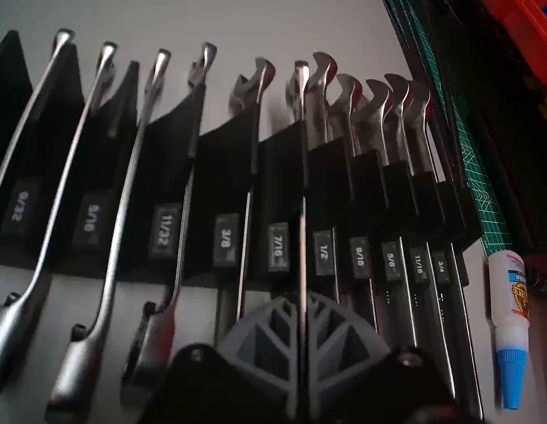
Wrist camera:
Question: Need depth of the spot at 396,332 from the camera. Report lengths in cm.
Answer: Depth: 12.3 cm.

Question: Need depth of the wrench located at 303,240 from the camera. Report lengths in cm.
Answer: Depth: 11.0 cm.

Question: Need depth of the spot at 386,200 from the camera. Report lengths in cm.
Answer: Depth: 11.9 cm.

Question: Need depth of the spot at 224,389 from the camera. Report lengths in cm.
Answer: Depth: 6.2 cm.

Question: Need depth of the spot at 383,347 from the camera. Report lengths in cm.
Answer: Depth: 7.7 cm.

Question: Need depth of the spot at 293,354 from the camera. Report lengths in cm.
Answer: Depth: 7.8 cm.

